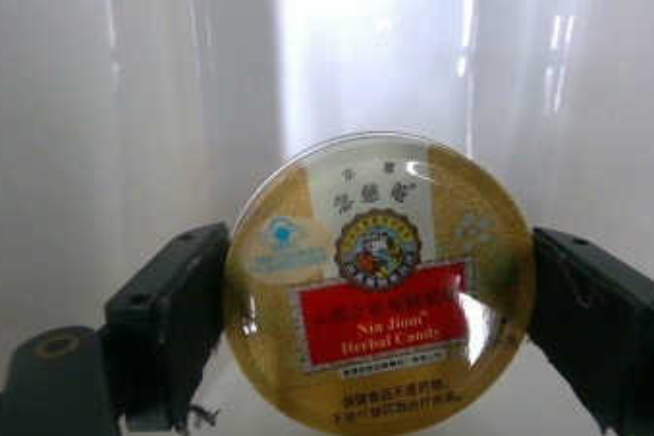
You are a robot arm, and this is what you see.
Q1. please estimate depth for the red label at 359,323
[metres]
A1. 0.088

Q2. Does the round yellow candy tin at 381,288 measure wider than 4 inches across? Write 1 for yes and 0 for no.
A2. 0

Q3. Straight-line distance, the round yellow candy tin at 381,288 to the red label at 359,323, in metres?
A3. 0.009

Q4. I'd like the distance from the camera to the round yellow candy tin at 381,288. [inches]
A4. 3.4

